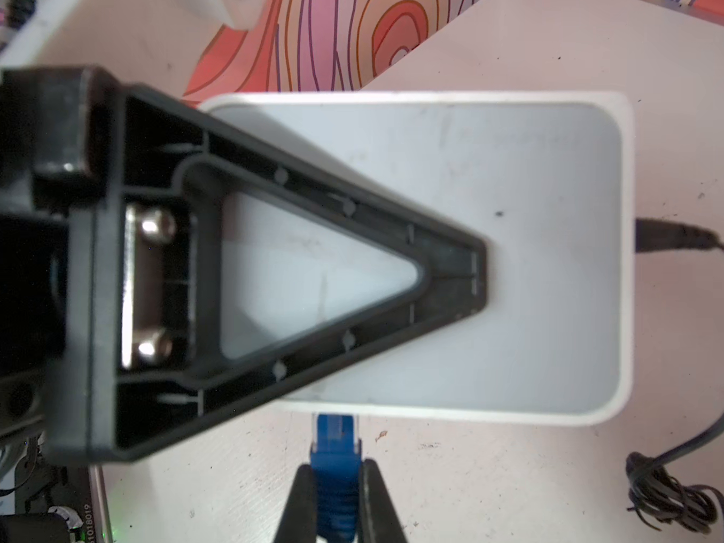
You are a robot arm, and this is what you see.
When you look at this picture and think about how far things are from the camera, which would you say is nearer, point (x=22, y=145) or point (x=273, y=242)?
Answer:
That's point (x=22, y=145).
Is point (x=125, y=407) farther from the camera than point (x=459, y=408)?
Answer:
Nope.
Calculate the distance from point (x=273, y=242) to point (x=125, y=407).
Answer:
They're about 0.042 m apart.
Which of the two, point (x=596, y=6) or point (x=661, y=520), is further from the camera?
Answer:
Point (x=596, y=6).
